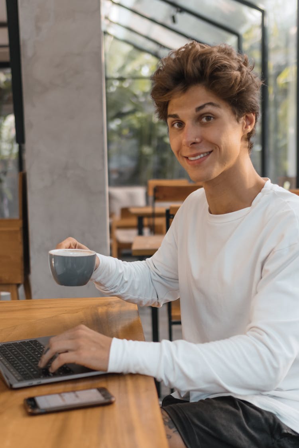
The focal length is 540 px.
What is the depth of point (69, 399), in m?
0.785
